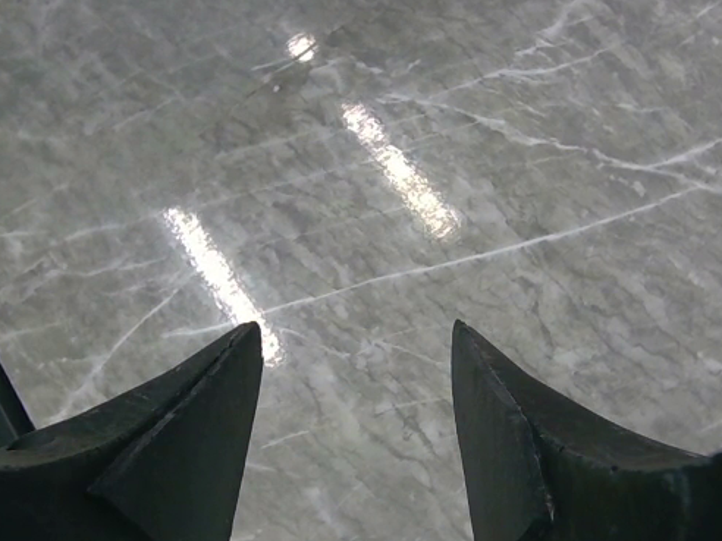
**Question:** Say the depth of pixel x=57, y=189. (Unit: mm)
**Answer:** 393

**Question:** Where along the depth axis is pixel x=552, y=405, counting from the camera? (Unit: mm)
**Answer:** 91

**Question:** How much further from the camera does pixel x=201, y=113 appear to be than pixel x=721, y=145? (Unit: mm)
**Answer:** 61

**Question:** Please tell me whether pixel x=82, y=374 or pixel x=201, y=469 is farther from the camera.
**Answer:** pixel x=82, y=374

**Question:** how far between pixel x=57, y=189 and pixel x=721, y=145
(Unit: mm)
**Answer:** 418

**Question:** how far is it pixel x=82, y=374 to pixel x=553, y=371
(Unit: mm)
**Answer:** 290

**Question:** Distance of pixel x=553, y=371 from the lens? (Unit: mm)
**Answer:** 320

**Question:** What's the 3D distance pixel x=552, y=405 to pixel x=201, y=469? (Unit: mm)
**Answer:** 60

